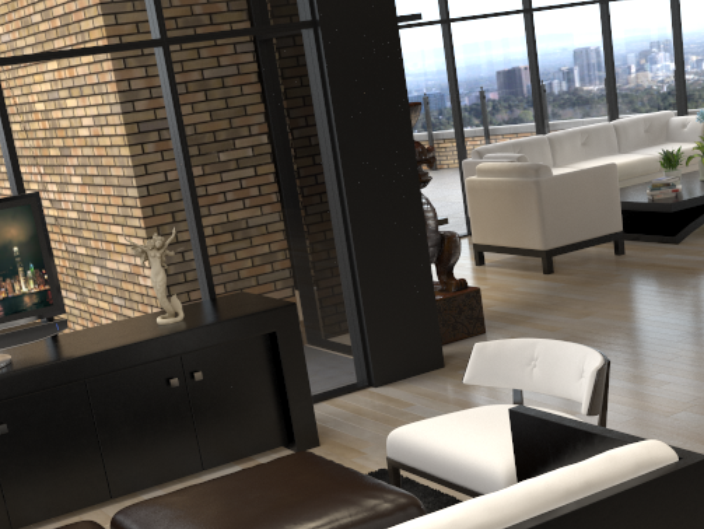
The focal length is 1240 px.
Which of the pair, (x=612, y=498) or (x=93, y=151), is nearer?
(x=612, y=498)

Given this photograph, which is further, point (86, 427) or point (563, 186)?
point (563, 186)

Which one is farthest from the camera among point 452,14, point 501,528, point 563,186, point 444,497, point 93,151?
point 452,14

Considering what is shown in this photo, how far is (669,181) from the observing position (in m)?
10.3

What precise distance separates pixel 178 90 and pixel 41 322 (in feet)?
4.80

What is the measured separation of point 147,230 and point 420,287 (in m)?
1.64

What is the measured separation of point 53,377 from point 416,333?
7.91ft

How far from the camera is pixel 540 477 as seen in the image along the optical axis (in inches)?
116

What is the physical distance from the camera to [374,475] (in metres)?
5.54

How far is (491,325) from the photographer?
8234 millimetres

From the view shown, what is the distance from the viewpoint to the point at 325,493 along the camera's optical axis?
13.2 ft

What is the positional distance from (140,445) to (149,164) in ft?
4.95

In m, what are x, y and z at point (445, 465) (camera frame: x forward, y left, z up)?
(4.45, -0.34, -0.73)

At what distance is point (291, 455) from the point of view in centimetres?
453

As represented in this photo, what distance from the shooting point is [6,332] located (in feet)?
18.6

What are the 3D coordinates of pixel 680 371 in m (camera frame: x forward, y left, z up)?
(6.49, -1.76, -0.57)

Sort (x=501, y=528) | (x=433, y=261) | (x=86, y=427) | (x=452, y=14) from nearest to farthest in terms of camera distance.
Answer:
(x=501, y=528)
(x=86, y=427)
(x=433, y=261)
(x=452, y=14)

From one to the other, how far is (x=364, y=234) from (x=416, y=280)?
0.44 m

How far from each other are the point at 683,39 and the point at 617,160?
2.22 metres

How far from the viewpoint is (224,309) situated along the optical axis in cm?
612

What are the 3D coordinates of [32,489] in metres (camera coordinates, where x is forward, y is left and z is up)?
(5.55, 1.42, -1.01)

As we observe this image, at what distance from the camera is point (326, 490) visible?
13.3 ft
